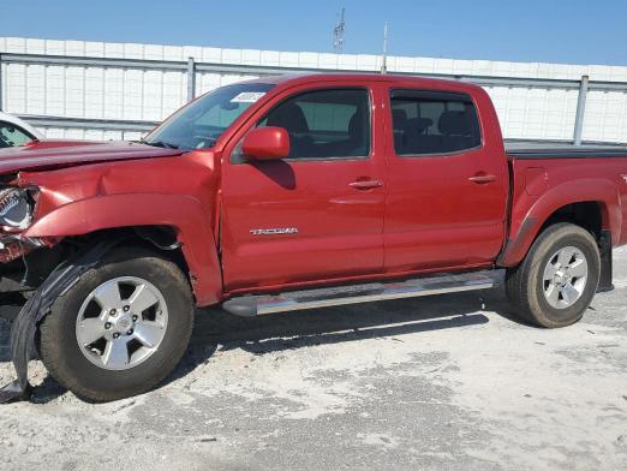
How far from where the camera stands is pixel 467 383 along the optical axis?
4.20 metres

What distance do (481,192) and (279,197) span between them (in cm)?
169

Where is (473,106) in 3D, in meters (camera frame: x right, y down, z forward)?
(1.25, -1.01, 5.08)

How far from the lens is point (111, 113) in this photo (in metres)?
10.3

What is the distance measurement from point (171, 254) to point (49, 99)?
24.6 ft

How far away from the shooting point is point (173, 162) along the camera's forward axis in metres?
3.75

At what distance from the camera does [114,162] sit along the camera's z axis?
3580 mm

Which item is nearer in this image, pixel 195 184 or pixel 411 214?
pixel 195 184

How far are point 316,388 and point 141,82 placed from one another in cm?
767

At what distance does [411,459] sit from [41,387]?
2.21 meters

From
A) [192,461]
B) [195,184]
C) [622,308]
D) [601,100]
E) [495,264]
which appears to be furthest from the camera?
[601,100]

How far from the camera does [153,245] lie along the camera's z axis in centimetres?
382

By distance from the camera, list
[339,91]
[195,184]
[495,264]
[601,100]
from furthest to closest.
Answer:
1. [601,100]
2. [495,264]
3. [339,91]
4. [195,184]

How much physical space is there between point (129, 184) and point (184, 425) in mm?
1346

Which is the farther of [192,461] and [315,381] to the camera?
[315,381]

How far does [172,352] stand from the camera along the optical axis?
12.4ft

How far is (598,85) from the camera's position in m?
11.1

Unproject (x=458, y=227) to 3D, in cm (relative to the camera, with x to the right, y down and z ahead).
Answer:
(107, -6, 483)

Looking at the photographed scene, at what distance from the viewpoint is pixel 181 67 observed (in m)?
10.3

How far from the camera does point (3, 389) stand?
346cm

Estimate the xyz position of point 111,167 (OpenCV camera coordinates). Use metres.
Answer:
(-1.12, -0.38, 3.52)

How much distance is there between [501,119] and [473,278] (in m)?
6.97

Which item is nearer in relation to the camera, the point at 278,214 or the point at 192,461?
the point at 192,461
